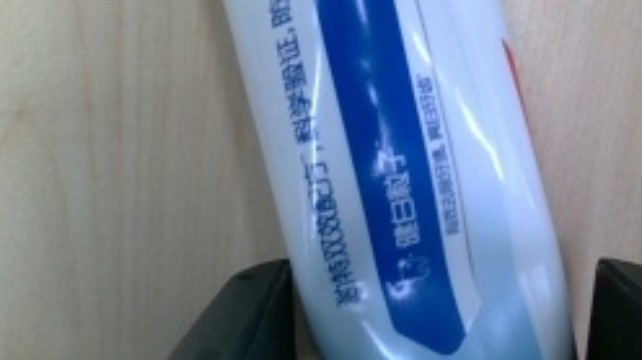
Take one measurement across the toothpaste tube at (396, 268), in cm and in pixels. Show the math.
Real size ≈ 3.6 cm
Endpoints: (302, 291), (551, 233)
Apparent size = sqrt((551 - 302)^2 + (291 - 233)^2) = 256 px
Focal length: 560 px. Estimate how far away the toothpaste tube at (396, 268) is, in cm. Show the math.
Distance = focal length * real size / apparent size = 560 * 3.6 / 256 = 7.9 cm
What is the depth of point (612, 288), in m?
0.087
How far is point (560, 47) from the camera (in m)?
0.109
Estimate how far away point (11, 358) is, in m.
0.107
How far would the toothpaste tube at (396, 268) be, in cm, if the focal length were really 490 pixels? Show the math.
Distance = focal length * real size / apparent size = 490 * 3.6 / 256 = 6.9 cm
